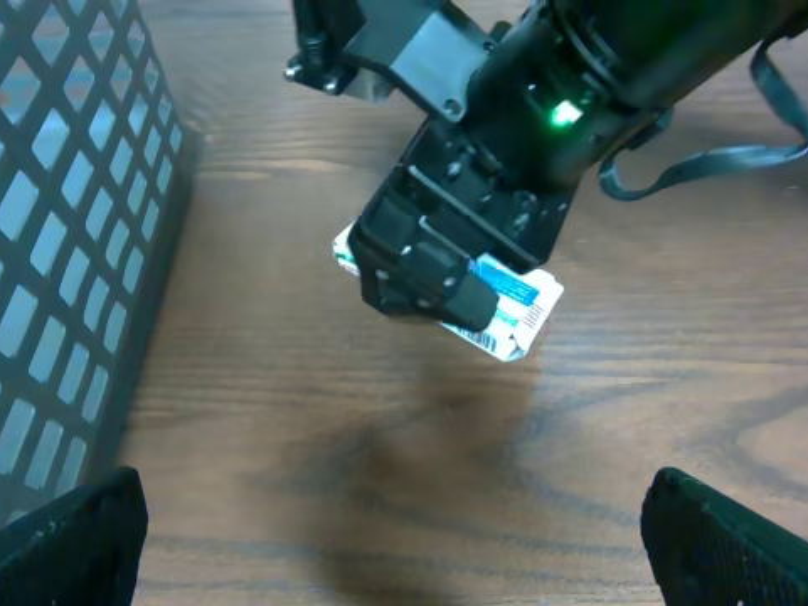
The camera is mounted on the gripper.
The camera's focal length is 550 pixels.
in-hand camera vertical offset from the tool axis to the grey basket located at (24, 152): up by 1.3 in
L/R of the grey basket located at (24, 152) w.r.t. gripper: left
fingers to the grey basket located at (24, 152) forward along the gripper's axis: 5.4 in
